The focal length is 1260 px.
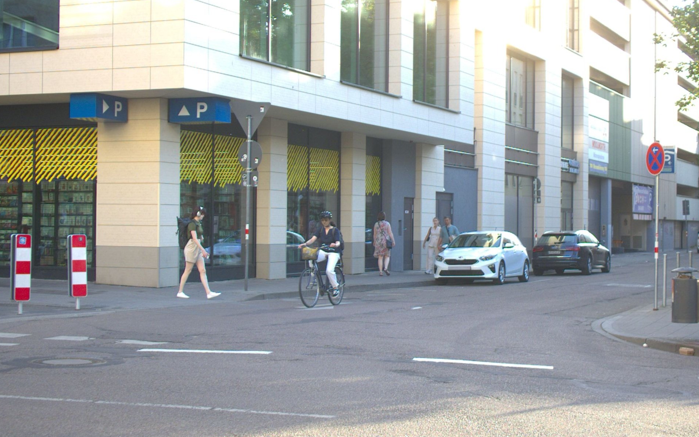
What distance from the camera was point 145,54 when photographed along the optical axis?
78.8 feet

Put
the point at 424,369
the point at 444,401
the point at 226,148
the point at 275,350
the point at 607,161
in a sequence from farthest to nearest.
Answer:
the point at 607,161
the point at 226,148
the point at 275,350
the point at 424,369
the point at 444,401

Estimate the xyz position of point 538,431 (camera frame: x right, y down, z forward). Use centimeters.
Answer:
(143, 159, 950)

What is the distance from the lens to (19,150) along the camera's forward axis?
2740cm

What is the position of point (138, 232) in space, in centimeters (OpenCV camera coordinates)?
(-429, 29, 2563)

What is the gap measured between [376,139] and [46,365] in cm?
2153

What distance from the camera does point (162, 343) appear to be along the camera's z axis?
1646 cm

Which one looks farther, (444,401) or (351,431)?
(444,401)

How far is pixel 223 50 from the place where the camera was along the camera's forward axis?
24481 millimetres

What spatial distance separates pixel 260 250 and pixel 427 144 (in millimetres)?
8422

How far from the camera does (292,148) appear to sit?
99.1ft

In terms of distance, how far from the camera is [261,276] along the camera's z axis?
2973cm

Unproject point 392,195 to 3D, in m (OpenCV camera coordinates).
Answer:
(1.27, -0.67, 36.97)

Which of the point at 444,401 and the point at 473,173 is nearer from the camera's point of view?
the point at 444,401

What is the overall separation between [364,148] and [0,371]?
72.4 feet

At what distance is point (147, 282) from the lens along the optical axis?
25.6 metres

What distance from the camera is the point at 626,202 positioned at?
7640cm

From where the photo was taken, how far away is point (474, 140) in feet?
126

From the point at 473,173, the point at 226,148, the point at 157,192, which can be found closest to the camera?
the point at 157,192

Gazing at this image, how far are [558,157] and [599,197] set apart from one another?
7.29 m

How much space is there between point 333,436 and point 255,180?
54.0ft

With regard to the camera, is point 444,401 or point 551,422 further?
point 444,401

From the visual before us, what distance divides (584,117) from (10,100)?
122 ft
